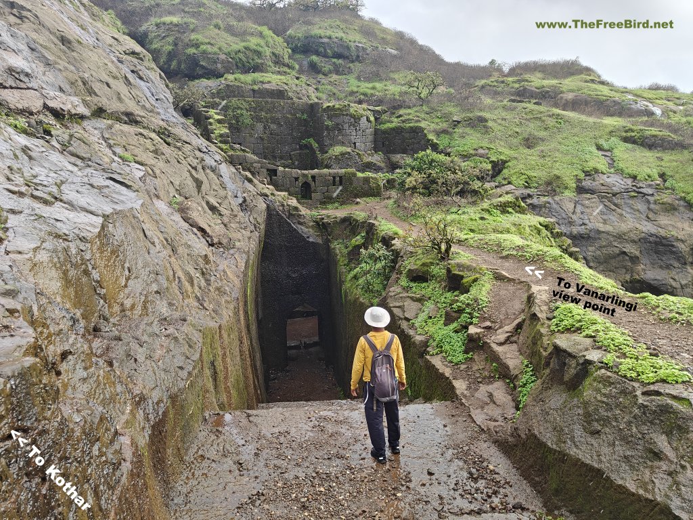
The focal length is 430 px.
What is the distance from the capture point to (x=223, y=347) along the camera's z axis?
6441 mm

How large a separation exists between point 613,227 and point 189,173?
1506 cm

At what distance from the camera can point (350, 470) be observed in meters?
4.20

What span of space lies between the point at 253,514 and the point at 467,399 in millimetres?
2885

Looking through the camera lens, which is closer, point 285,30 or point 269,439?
point 269,439

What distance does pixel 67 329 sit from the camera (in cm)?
318

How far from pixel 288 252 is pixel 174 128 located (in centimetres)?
546

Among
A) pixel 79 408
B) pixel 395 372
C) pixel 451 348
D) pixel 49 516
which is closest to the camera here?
pixel 49 516

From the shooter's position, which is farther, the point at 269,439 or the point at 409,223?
the point at 409,223

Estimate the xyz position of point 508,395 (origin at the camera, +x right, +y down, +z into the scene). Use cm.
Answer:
(194, 162, 509)

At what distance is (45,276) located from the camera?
3.33m

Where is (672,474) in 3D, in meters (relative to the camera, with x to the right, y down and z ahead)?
(2.39, 1.58, 3.13)

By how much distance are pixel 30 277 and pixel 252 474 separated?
8.49 ft

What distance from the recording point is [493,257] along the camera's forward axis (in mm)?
9117

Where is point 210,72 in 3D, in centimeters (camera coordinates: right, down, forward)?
(-808, -1118, 2534)

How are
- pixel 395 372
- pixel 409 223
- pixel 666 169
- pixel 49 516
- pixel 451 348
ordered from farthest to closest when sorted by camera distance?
pixel 666 169 → pixel 409 223 → pixel 451 348 → pixel 395 372 → pixel 49 516

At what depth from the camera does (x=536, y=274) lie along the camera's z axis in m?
7.74

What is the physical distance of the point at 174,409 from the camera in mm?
4094

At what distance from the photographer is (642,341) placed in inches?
170

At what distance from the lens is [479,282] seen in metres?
7.36

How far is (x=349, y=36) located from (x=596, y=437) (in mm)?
38402

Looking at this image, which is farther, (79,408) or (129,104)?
(129,104)

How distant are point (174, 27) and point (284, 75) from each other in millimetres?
7980
